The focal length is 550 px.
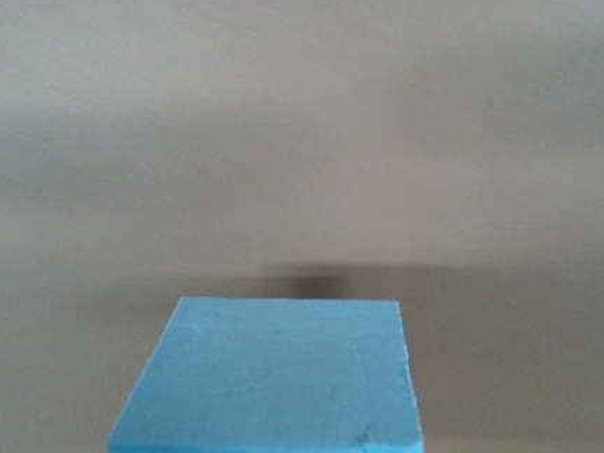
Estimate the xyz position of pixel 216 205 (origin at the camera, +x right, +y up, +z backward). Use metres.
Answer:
(-0.028, 0.007, -0.183)

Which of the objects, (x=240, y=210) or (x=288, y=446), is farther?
(x=240, y=210)

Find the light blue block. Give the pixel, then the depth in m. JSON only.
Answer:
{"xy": [270, 394], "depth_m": 0.116}

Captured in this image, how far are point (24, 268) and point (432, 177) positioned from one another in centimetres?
14.7

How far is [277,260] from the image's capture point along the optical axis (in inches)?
7.25

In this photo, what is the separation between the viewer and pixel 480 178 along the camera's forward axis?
0.168 m

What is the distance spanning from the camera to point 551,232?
16.8cm

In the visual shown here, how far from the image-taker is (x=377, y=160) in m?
0.171

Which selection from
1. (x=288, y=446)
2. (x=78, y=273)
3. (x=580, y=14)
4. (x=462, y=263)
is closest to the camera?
(x=288, y=446)

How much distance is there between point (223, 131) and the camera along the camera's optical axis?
0.176m

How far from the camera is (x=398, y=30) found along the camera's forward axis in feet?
0.530

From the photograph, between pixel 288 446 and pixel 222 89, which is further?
pixel 222 89

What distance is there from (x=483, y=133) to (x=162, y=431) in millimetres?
122

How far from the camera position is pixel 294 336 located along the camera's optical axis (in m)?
0.134

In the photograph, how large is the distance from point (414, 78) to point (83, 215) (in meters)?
0.119

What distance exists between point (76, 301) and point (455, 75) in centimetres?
15.1

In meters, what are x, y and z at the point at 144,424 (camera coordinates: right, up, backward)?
(-0.032, -0.040, -0.108)

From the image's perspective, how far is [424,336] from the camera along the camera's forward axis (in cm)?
18.3
